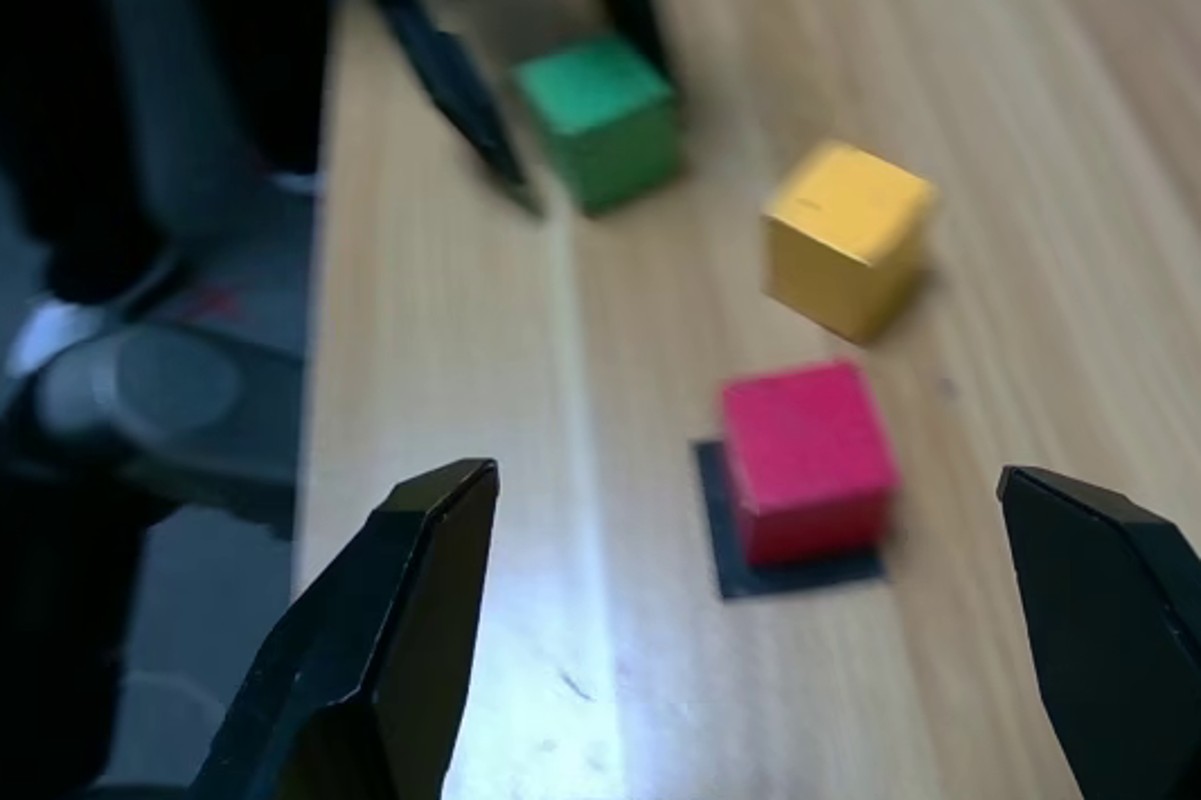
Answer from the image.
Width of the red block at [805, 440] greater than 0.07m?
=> no
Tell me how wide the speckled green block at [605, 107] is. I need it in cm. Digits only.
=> 4.7
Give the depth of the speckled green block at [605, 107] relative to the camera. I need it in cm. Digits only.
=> 30.7
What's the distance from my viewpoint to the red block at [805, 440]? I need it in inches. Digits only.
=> 9.5
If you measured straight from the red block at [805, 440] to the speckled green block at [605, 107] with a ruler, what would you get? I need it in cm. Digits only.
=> 14.6
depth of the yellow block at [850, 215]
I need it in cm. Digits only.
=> 27.9
